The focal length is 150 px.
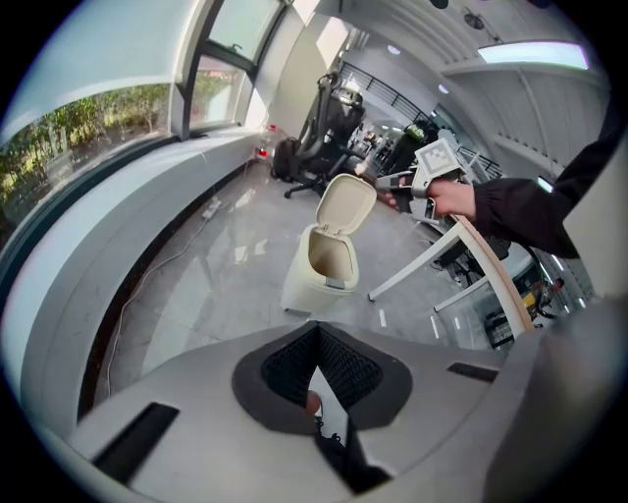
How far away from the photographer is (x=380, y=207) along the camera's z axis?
7.457ft

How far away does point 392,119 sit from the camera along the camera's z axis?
13.174 ft

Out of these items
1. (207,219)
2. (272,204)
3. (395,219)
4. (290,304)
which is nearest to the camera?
(290,304)

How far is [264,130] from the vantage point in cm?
123.3

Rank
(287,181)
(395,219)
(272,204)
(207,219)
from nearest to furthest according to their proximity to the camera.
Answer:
(207,219)
(272,204)
(287,181)
(395,219)

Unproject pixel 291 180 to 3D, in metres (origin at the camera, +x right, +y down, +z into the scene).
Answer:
(-0.261, -0.778, 1.573)

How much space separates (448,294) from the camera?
1.53 metres

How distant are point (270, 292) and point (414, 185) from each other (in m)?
0.74

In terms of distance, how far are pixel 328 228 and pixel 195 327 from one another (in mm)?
714

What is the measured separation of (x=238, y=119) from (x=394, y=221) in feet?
8.20

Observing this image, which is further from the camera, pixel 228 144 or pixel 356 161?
pixel 356 161

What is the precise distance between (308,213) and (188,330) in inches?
46.41

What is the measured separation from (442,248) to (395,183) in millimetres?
544

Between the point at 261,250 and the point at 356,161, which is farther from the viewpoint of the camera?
the point at 356,161

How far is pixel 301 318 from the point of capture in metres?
0.71

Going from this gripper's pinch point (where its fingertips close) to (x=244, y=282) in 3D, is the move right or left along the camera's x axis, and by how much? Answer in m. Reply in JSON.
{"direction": "left", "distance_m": 0.369}

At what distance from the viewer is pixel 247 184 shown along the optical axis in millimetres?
1253

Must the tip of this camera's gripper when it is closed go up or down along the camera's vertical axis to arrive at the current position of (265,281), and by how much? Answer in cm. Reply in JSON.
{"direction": "down", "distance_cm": 11.9}

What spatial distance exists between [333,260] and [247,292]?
45.0 cm

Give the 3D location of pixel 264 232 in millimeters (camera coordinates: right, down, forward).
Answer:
(-344, -115, 974)

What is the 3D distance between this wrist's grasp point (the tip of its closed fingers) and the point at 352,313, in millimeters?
842

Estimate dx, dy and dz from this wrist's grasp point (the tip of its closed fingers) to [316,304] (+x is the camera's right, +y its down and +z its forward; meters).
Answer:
(-0.003, 0.153, 0.429)

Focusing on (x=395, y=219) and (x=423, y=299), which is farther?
(x=395, y=219)

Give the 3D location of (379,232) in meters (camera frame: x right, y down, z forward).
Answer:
(0.762, -0.202, 1.679)

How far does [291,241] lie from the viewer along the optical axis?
1.02 meters

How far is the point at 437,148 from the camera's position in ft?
0.64

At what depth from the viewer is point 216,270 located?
0.68 meters
